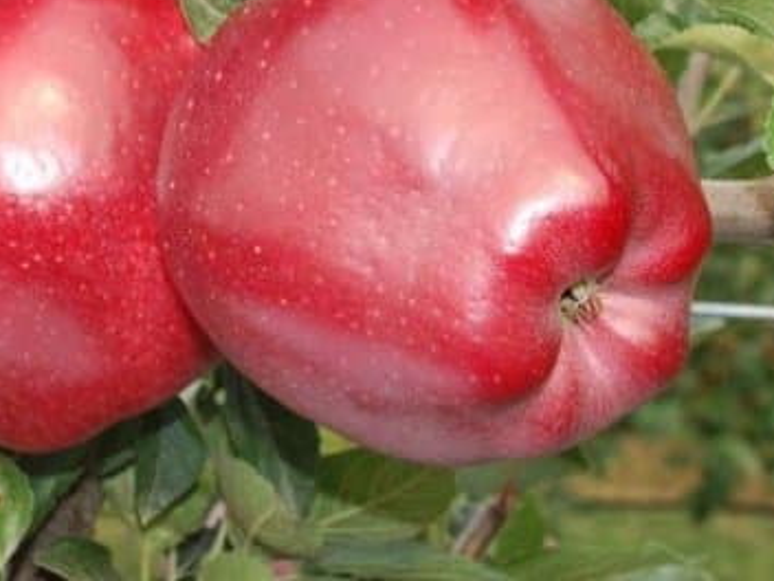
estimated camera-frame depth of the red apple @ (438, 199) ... 451 millimeters
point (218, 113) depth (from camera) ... 474 millimeters
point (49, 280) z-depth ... 496 millimeters
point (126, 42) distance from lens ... 509 millimeters
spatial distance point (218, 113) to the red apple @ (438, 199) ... 41 millimeters
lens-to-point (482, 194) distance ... 448 millimeters
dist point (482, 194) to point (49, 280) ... 81 millimeters
